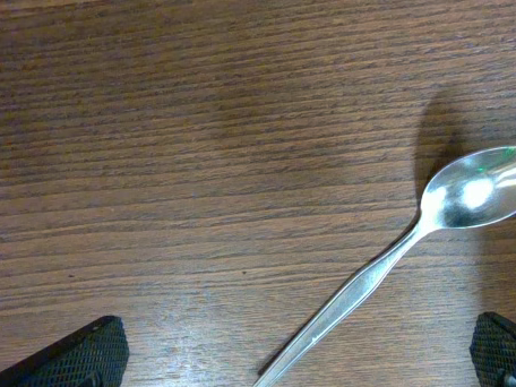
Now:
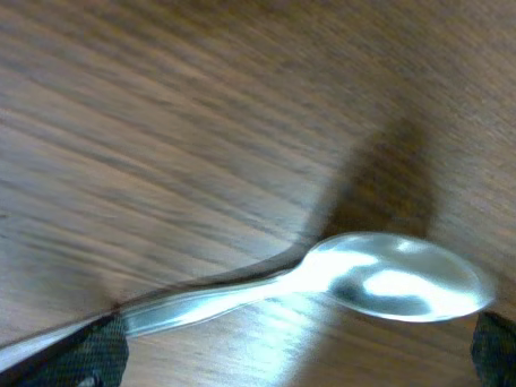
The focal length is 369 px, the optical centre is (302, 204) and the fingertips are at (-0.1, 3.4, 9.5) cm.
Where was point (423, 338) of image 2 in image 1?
out of view
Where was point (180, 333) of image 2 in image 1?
[373, 305]
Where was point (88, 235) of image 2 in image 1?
[287, 264]
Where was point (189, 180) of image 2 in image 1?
[321, 202]
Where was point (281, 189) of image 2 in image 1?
[378, 177]
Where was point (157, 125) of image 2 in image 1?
[288, 182]
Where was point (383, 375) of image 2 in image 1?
out of view
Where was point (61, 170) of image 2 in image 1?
[256, 233]
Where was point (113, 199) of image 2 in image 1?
[288, 236]
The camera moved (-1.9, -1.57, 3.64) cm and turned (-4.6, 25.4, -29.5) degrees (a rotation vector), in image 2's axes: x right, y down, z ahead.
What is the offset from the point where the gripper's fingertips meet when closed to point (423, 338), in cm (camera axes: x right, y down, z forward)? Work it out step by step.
In image 1: out of view, so can't triangulate
Estimated depth ~ 12.3 cm
Right of the camera = (x - centre x) * depth / focal length = (423 - 302) * 12.3 / 369 = 4.0 cm
Down from the camera = (y - centre y) * depth / focal length = (338 - 204) * 12.3 / 369 = 4.5 cm
Offset = (right, down, depth) - fingertips = (4.0, 4.5, 12.3) - (-0.1, 3.4, 9.5) = (4.1, 1.1, 2.8) cm
Between the fingers? no
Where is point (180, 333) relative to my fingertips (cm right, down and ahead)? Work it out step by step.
In image 1: (373, 305)
Lens distortion: small
With the camera's turn undone = (373, 305) rotated by (4.6, -25.4, 29.5) degrees = (160, 258)
Disparity in y = 258 - 333 = -75 px
Pixels from centre = 258 - 204 = 54 px
Depth = (focal length * move down - pixels from centre * move ahead) / disparity = (369 * (-1.57) - 54 * 3.64) / (-75) = (-579.33 - 196.56) / (-75) = -775.89 / (-75) = 10.3 cm
Right of the camera = (x - centre x) * depth / focal length = (180 - 302) * 10.3 / 369 = -3.4 cm
Down from the camera = (y - centre y) * depth / focal length = (333 - 204) * 10.3 / 369 = 3.6 cm
Offset = (right, down, depth) - fingertips = (-3.4, 3.6, 10.3) - (-0.1, 3.4, 9.5) = (-3.3, 0.2, 0.8) cm
Between the fingers? maybe
